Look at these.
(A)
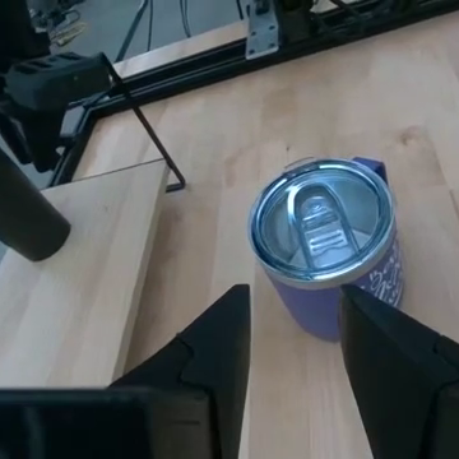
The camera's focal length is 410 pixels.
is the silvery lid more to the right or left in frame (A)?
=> right
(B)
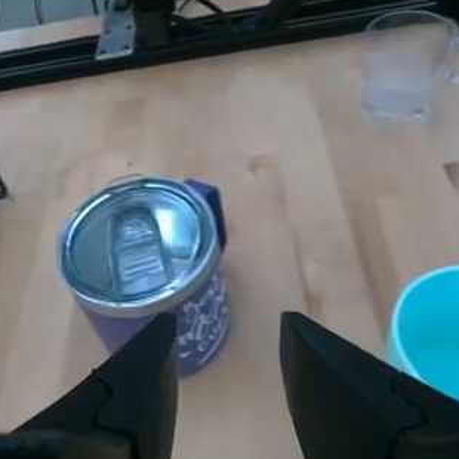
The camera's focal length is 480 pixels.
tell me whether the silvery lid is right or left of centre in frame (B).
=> left
